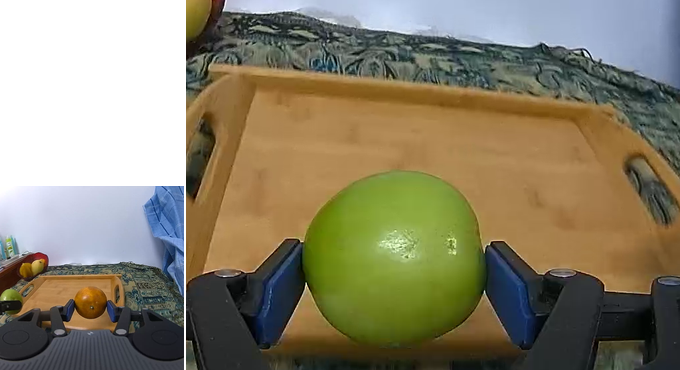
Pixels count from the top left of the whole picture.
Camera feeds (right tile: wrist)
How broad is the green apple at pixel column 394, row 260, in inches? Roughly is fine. 2 in.
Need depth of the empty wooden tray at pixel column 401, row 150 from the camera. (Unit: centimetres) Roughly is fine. 38 cm.
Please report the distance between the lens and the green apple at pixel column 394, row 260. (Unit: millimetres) 129 mm.
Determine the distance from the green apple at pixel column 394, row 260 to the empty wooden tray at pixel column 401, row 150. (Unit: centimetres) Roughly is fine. 25 cm.
